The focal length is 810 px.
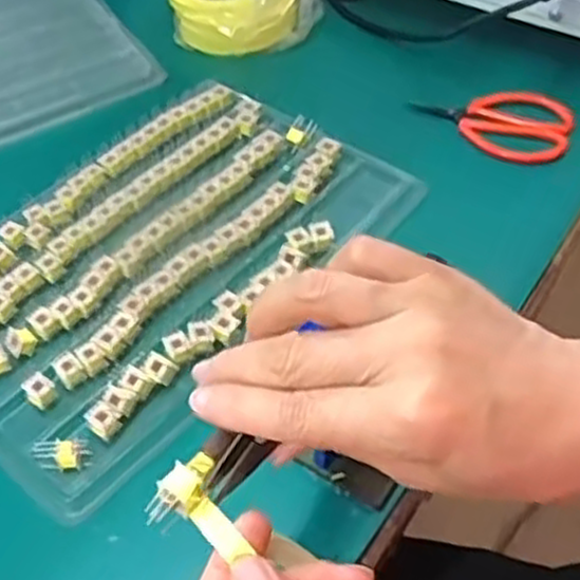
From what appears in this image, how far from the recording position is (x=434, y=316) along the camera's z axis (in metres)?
0.28

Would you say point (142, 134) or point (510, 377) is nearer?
point (510, 377)

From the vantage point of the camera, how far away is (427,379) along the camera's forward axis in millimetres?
260

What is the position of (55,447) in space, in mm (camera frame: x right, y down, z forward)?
(-127, 85, 428)

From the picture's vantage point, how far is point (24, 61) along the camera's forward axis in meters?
0.68

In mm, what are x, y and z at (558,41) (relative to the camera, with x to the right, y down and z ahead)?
(201, -188, 629)

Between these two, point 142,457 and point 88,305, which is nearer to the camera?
point 142,457

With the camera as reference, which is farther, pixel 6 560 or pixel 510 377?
pixel 6 560

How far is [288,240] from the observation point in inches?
20.51

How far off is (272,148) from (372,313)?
0.33 meters

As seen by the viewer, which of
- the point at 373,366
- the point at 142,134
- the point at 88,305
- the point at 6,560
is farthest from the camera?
the point at 142,134

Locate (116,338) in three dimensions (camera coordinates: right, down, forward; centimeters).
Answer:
(-10.3, 2.9, 47.2)

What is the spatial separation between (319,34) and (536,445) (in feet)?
1.72

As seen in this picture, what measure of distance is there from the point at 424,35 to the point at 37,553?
49.3 centimetres

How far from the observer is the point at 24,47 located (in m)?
0.69

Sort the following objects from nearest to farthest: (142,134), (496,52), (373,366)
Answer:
1. (373,366)
2. (142,134)
3. (496,52)

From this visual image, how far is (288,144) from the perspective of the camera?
591 mm

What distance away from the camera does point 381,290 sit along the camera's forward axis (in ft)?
0.93

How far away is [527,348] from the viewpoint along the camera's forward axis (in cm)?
28.9

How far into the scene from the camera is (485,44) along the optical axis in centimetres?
65.6

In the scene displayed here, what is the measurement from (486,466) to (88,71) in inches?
20.39

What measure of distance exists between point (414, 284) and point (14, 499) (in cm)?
26.0

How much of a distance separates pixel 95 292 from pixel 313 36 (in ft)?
1.13
